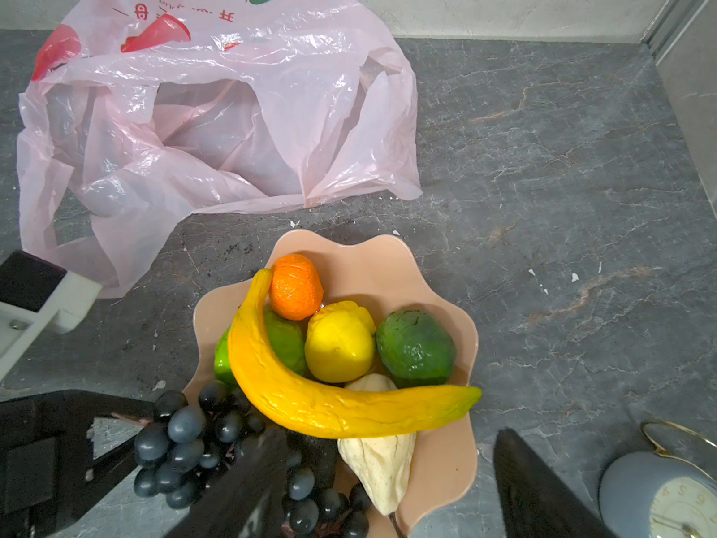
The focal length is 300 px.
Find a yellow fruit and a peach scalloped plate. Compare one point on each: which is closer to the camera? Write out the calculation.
Yellow fruit: pixel (339, 342), depth ≈ 24.7 cm
Peach scalloped plate: pixel (389, 266), depth ≈ 29.4 cm
Depths: 24.7 < 29.4
Closer to the camera: yellow fruit
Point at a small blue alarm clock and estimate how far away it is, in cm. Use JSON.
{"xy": [669, 498], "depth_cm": 22.1}
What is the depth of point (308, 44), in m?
0.261
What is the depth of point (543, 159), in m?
0.400
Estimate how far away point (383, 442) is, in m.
0.215
